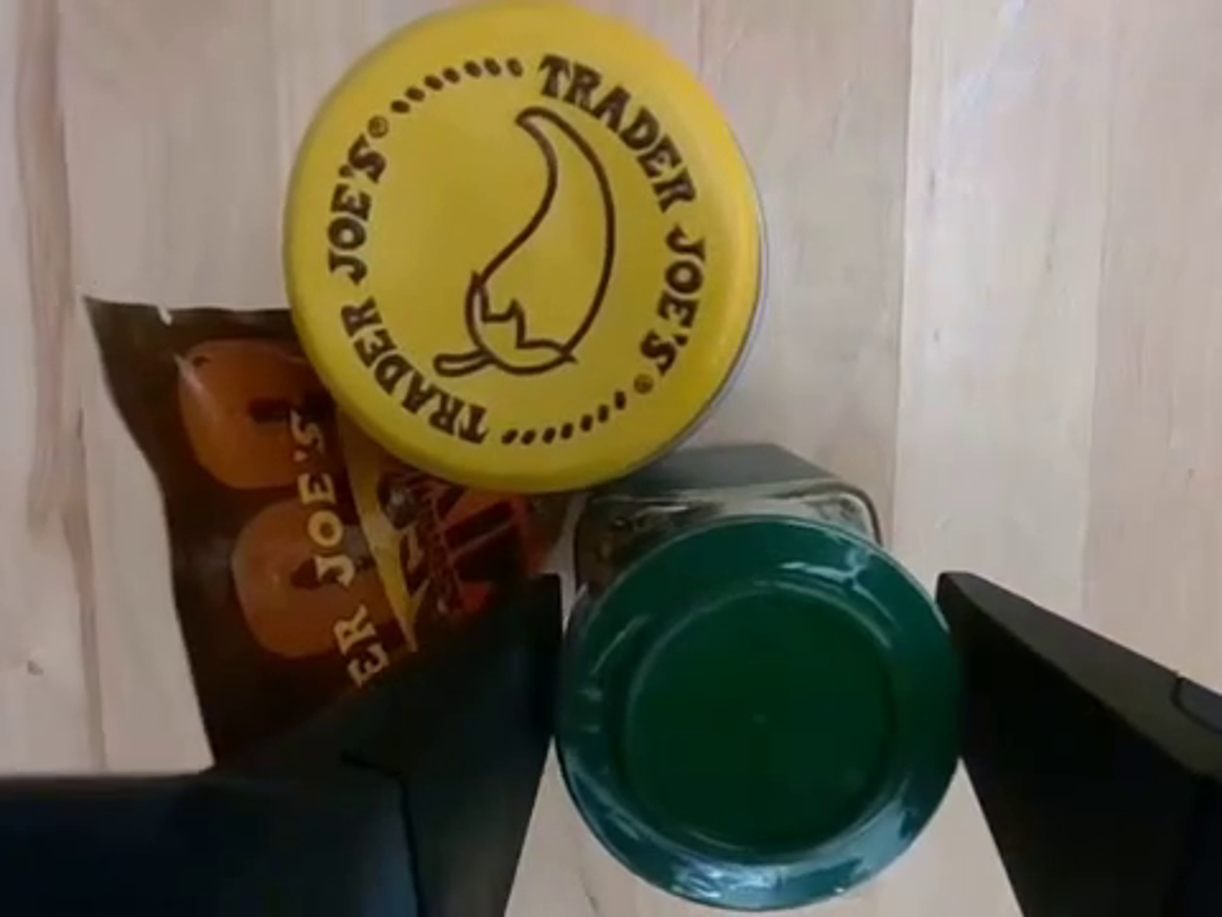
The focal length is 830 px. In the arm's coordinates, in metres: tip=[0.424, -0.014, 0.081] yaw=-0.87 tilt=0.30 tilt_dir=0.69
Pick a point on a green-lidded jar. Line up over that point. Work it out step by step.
Green-lidded jar: at (759, 706)
Going straight down, the gripper lands at: (751, 602)
Offset right in the image ≈ -0.001 m
Offset up in the image ≈ -0.006 m
Image right, in the arm's axes = (cos(yaw), sin(yaw)) = (cos(-0.87), sin(-0.87)) = (0.645, -0.764)
Image up, in the arm's axes = (-sin(yaw), cos(yaw)) = (0.764, 0.645)
Move = offset right * image right + offset up * image up = -0.001 * (0.645, -0.764) + (-0.006) * (0.764, 0.645) = (-0.005, -0.003) m
New position = tip + move = (0.424, -0.014) + (-0.005, -0.003) = (0.419, -0.017) m
Length of the move = sqrt((-0.005)^2 + (-0.003)^2) = 0.006 m
Lined up before the move (within 0.02 m)? 0.006 < 0.02, so yes
